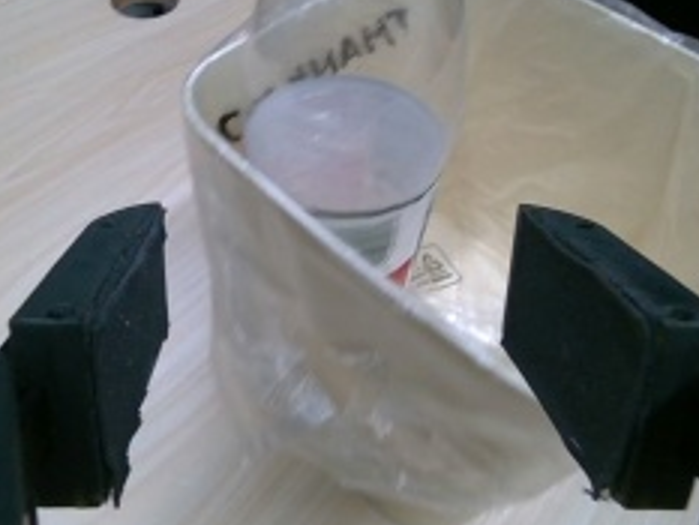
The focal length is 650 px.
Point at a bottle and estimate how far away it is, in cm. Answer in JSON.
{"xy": [352, 58], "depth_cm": 16.1}
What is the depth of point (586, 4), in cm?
24.4
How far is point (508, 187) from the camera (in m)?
0.311
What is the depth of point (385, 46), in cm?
15.8
